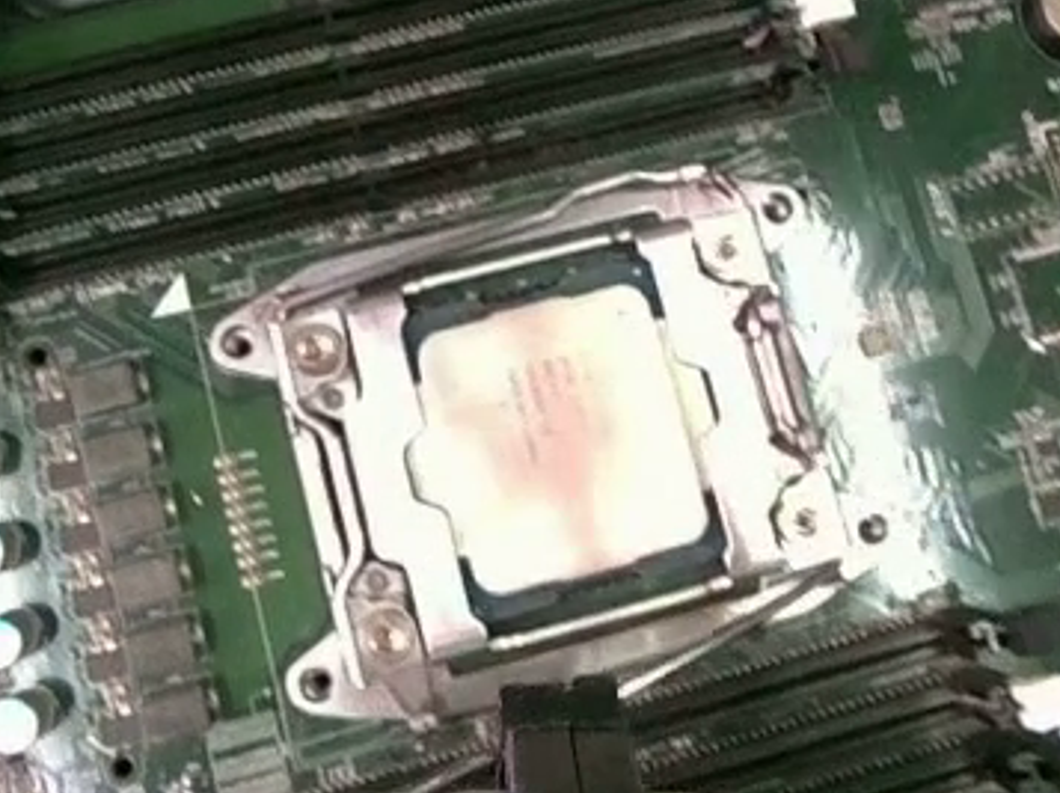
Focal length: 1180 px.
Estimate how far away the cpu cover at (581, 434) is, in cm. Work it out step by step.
Real span ≈ 8.4 cm
Edge pixels: (310, 512), (807, 371)
Span in the image = √((807 − 310)² + (512 − 371)²) = 517 px
Depth = focal length × real span ÷ span in the image = 1180 × 8.4 ÷ 517 = 19.2 cm
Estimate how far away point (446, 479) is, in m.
0.186
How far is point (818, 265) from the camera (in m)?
0.203
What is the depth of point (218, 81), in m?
0.200
